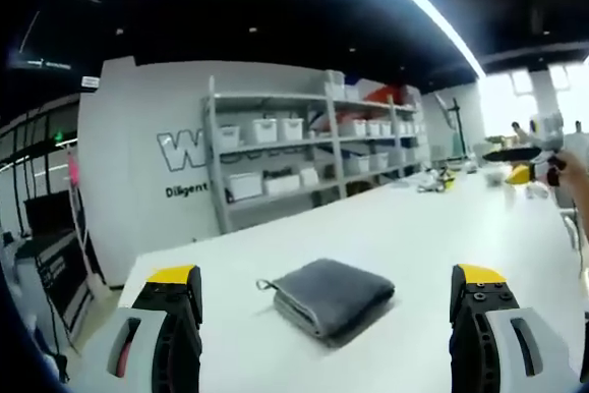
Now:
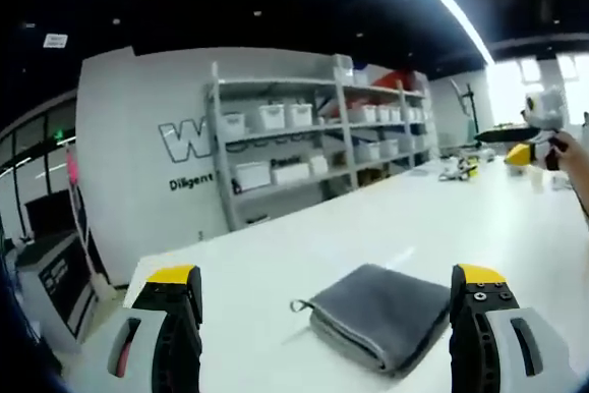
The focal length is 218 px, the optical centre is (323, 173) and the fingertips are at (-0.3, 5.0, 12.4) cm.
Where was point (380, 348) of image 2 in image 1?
[316, 316]
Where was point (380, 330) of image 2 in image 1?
[321, 304]
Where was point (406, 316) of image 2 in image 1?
[344, 295]
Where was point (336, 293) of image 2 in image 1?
[295, 276]
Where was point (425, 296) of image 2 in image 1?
[362, 282]
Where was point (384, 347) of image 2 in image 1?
[319, 316]
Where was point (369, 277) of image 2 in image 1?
[324, 266]
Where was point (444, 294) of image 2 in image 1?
[379, 281]
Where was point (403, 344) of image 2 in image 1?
[337, 316]
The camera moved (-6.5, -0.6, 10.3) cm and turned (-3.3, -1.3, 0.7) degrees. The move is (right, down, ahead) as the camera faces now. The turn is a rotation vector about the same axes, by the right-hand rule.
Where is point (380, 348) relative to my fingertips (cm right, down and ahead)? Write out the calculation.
In image 1: (316, 316)
Lens distortion: too large to triangulate
Depth ~ 18.5 cm
Right of the camera ~ 6.7 cm
Down from the camera ~ 20.1 cm
From the fingertips = (right, down, depth) - fingertips = (6.7, 20.1, 18.5) - (-0.3, 5.0, 12.4) = (7.0, 15.1, 6.1) cm
Is that point where the fingertips would close? no
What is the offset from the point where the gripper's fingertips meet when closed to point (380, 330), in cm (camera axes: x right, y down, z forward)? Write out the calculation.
In image 1: (321, 304)
Lens distortion: too large to triangulate
Depth ~ 21.4 cm
Right of the camera ~ 7.2 cm
Down from the camera ~ 19.6 cm
From the fingertips = (right, down, depth) - fingertips = (7.2, 19.6, 21.4) - (-0.3, 5.0, 12.4) = (7.5, 14.6, 9.0) cm
Is that point where the fingertips would close? no
